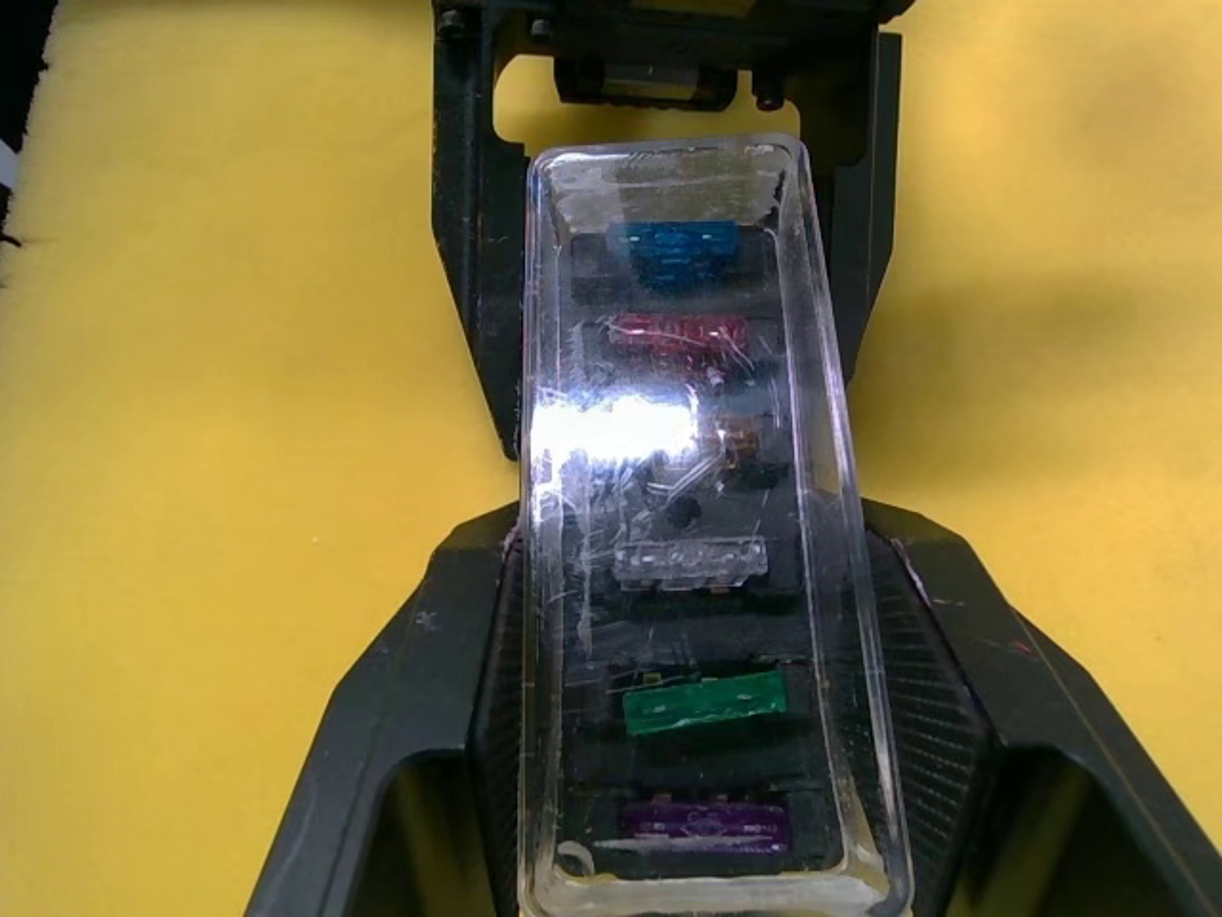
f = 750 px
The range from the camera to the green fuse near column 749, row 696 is 8 cm.
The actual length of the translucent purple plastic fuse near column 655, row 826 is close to 2 cm.
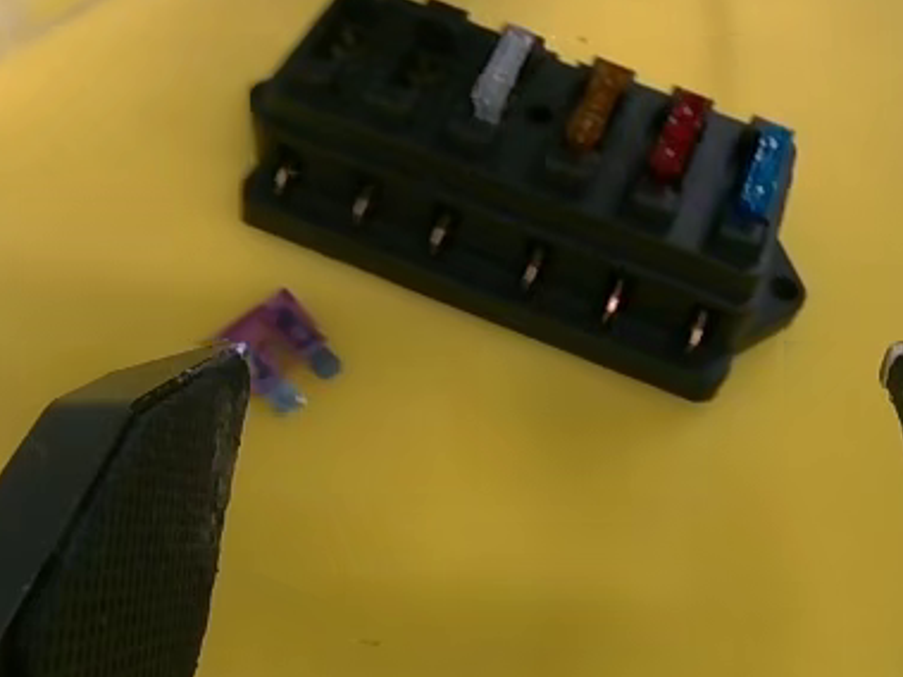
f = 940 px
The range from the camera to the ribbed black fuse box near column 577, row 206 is 16 cm.
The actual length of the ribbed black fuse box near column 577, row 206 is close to 11 cm.
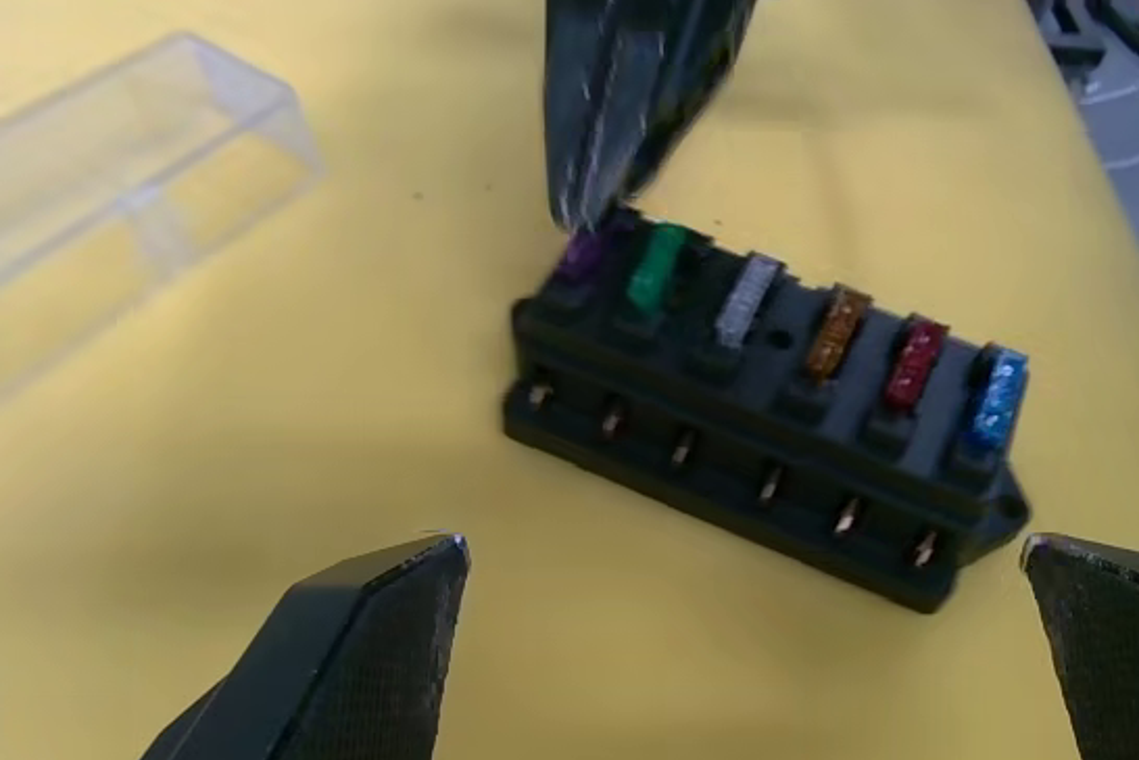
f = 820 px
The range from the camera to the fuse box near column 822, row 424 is 15 cm.
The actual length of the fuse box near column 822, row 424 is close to 11 cm.
